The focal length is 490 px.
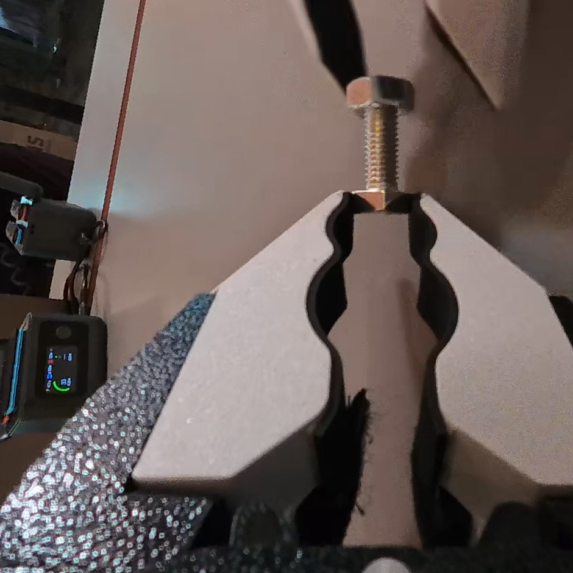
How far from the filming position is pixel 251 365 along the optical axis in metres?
0.08

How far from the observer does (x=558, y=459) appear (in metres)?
0.06

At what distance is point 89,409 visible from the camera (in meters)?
0.08

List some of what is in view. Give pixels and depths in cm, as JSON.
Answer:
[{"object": "bolt", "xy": [381, 151], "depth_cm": 13.0}]

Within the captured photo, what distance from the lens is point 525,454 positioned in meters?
0.06

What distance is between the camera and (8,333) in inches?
21.01

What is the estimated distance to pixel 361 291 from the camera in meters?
0.17

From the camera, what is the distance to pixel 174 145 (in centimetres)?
34.6

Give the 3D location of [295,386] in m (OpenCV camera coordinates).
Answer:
(0.002, 0.015, 0.079)

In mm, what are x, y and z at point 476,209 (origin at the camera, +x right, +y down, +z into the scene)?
(55, -22, 131)

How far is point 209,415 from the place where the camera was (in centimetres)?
7.7
